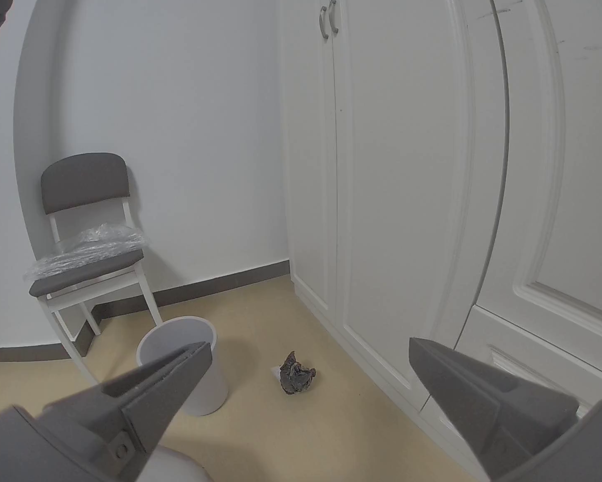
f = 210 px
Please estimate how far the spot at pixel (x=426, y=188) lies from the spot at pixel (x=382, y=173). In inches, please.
4.3
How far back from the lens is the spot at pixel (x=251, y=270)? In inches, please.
47.4
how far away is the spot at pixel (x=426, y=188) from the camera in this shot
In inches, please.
13.1
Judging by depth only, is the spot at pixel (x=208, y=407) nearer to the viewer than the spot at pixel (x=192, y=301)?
Yes.
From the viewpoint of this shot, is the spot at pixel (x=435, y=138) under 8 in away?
No.
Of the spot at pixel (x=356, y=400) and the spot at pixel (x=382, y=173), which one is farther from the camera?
spot at pixel (x=356, y=400)
